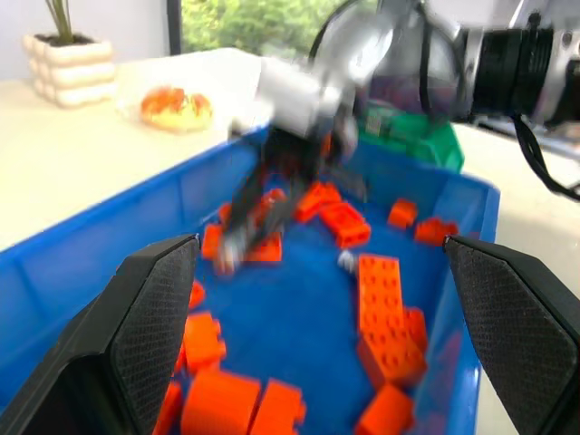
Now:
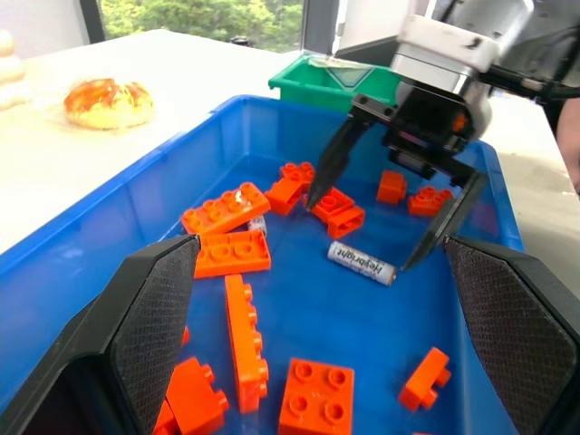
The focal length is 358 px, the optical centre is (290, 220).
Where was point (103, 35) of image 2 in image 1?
[182, 44]
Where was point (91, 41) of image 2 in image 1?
[171, 51]
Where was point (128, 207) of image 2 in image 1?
[176, 194]
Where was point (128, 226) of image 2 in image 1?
[173, 209]
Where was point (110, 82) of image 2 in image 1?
[180, 92]
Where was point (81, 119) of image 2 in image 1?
[152, 119]
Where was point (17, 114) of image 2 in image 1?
[103, 109]
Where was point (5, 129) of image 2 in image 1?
[92, 120]
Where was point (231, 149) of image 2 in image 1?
hidden
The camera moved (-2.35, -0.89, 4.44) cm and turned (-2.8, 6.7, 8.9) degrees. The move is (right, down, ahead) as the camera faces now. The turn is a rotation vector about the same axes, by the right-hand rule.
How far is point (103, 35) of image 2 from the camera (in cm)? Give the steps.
Match in image 1: (182, 44)
Lens distortion: small
Corrected for the turn = (182, 44) rotated by (2.8, -6.7, -8.9) degrees = (101, 36)
Parallax in x = 101 - 103 = -2 px, too small to triangulate
Estimated depth ≈ 84.3 cm
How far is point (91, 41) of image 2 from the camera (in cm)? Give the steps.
Match in image 1: (171, 51)
Lens distortion: small
Corrected for the turn = (171, 51) rotated by (2.8, -6.7, -8.9) degrees = (90, 45)
Parallax in y = 45 - 41 = 4 px, too small to triangulate
Estimated depth ≈ 83.1 cm
